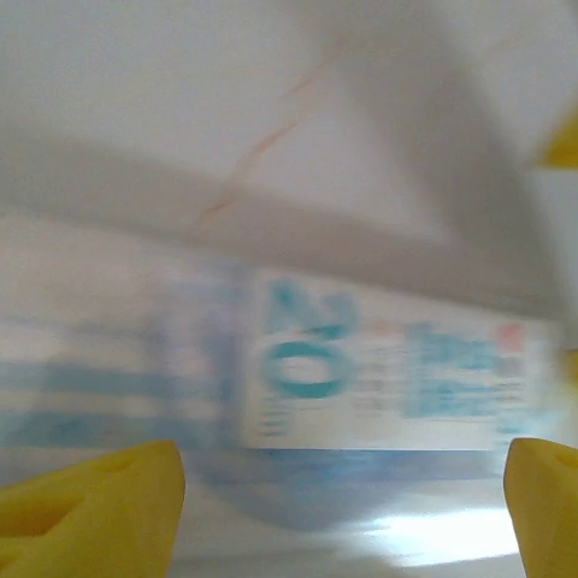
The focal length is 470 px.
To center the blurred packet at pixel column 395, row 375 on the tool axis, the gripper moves 1.7 centimeters to the right and 2.2 centimeters down.
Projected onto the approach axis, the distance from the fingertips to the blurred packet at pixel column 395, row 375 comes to 5.7 centimeters.
